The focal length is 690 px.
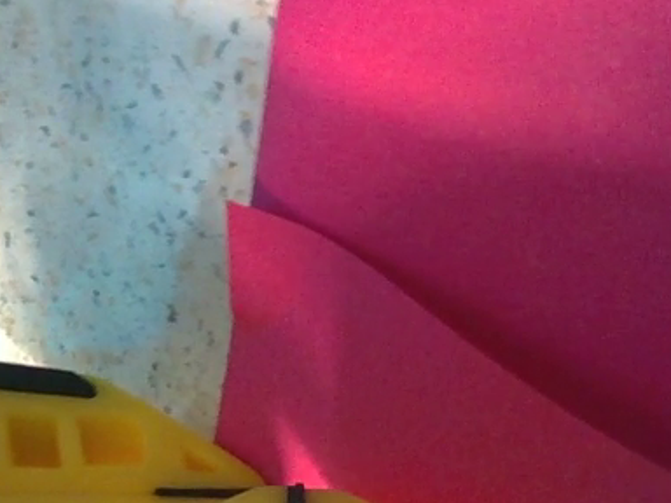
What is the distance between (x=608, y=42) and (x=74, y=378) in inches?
3.71

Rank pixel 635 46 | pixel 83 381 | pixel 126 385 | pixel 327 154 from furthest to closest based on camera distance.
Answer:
pixel 126 385
pixel 83 381
pixel 327 154
pixel 635 46

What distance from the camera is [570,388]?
78 mm

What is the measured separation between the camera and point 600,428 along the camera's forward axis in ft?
0.25

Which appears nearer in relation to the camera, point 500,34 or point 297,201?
point 500,34

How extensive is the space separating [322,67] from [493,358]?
43mm

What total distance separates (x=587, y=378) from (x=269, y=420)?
5.3 centimetres

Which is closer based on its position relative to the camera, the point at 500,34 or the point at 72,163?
the point at 500,34

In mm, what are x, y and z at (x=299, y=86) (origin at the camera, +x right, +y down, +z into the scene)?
(-5, -22, 93)

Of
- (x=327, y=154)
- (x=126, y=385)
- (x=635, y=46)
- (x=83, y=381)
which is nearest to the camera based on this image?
(x=635, y=46)

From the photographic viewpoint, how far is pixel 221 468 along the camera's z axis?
0.367ft

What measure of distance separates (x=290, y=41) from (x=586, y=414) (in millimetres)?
59

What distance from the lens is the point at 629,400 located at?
0.07 meters

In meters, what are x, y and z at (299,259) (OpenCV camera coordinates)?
(-0.005, 0.001, 0.098)

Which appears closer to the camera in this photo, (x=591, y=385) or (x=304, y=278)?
(x=591, y=385)

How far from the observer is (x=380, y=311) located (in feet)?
0.30

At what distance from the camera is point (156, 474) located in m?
0.10

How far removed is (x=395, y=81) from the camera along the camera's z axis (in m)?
0.08

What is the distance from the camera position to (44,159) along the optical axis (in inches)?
5.40

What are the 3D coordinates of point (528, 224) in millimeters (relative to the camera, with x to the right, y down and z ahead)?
(21, -3, 78)

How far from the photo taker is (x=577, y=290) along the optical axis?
76 millimetres

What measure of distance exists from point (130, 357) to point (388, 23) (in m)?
0.09

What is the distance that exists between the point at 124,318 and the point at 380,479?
62 millimetres
